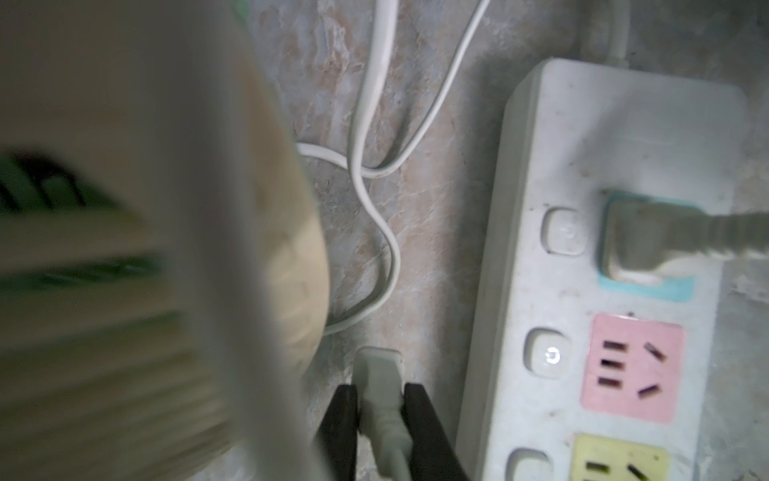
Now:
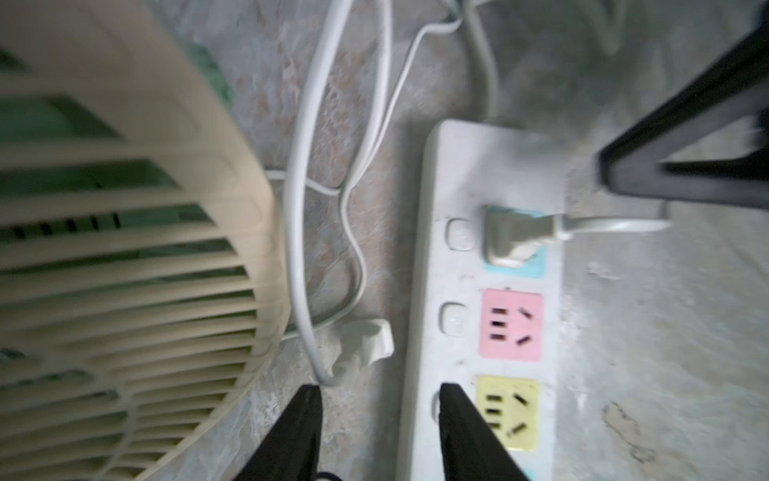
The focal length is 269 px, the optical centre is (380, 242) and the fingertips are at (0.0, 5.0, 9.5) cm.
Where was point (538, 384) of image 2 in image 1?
[666, 455]
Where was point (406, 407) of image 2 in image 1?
[467, 459]
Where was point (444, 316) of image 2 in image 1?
[532, 348]
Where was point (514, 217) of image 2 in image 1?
[662, 210]
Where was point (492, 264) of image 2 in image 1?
[611, 278]
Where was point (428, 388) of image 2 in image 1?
[503, 444]
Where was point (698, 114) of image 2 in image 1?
out of view
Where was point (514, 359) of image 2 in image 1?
[631, 416]
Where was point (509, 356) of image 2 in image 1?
[625, 411]
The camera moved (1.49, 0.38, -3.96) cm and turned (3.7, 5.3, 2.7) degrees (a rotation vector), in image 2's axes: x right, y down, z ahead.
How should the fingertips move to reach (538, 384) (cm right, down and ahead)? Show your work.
In image 1: (666, 455)
Lens distortion: small
With the camera's turn undone = (666, 455) rotated by (-3.7, -5.3, -2.7) degrees = (639, 450)
Parallax in x = 639 - 538 = 101 px
Pixels from centre = 639 - 380 = 259 px
Depth = (focal length × move right - pixels from centre × move ahead) / parallax = (269 × 1.49 - 259 × (-3.96)) / 101 = (400.81 - (-1025.64)) / 101 = 1426.45 / 101 = 14.1 cm
Right of the camera ≈ 8.2 cm
Down from the camera ≈ 7.0 cm
From the fingertips = (right, down, depth) - fingertips = (8.2, 7.0, 14.1) - (0.0, 5.0, 9.5) = (8.2, 2.0, 4.6) cm
Is that point where the fingertips would close? no
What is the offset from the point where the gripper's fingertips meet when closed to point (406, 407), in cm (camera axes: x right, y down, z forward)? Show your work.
In image 1: (467, 459)
Lens distortion: small
With the camera's turn undone = (467, 459) rotated by (-3.7, -5.3, -2.7) degrees = (455, 479)
Parallax in y = 479 - 407 = 72 px
Pixels from centre = 479 - 242 = 237 px
Depth = (focal length × move down - pixels from centre × move ahead) / parallax = (269 × 0.38 - 237 × (-3.96)) / 72 = (102.22 - (-938.52)) / 72 = 1040.74 / 72 = 14.5 cm
Right of the camera ≈ 1.4 cm
Down from the camera ≈ 8.3 cm
From the fingertips = (right, down, depth) - fingertips = (1.4, 8.3, 14.5) - (0.0, 5.0, 9.5) = (1.4, 3.3, 5.0) cm
Is that point where the fingertips would close? no
